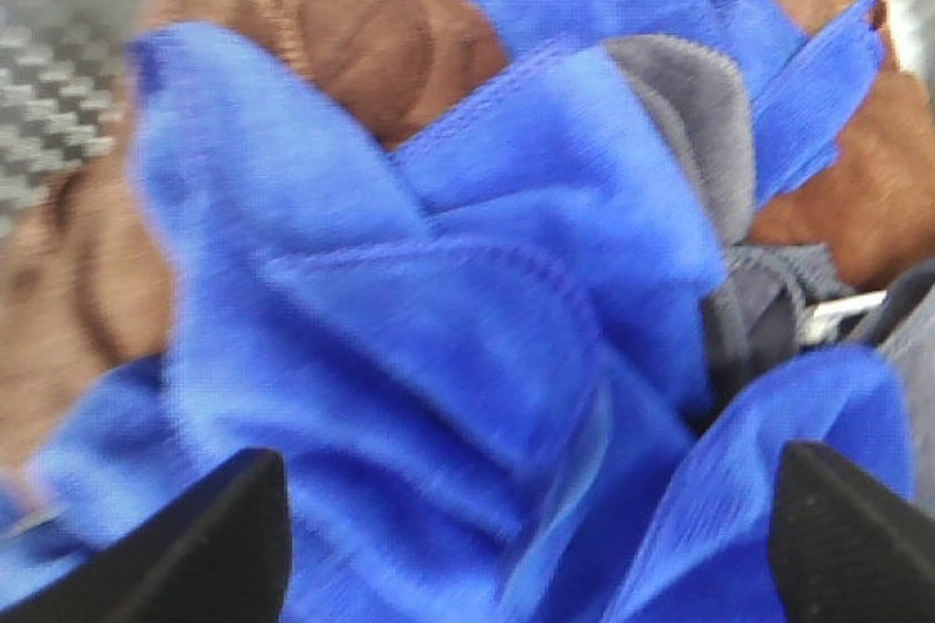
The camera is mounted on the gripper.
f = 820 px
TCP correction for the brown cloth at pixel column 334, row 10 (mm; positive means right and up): -52, +63
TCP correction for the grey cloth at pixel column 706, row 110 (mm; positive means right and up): +55, +36
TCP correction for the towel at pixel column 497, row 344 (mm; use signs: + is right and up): -6, +0
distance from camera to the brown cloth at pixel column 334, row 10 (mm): 232
